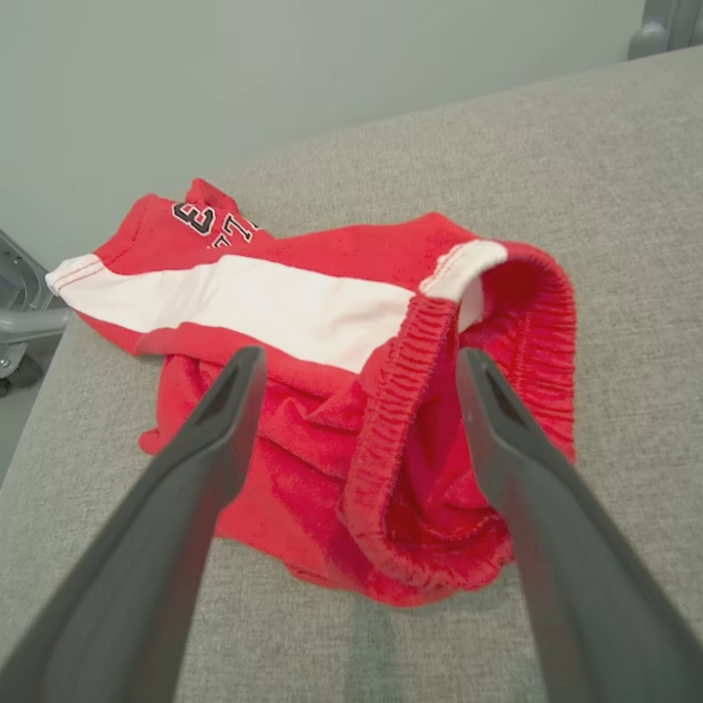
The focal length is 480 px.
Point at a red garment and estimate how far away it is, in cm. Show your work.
Location: (361, 301)
Endpoints: (283, 561), (331, 230)
Apparent span = √((331 − 283)² + (561 − 230)²) = 334 px
Real span ≈ 12.3 cm
Depth = focal length × real span / apparent span = 480 × 12.3 / 334 = 17.7 cm
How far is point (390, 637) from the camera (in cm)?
15.3
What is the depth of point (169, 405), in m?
0.183
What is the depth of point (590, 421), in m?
0.169
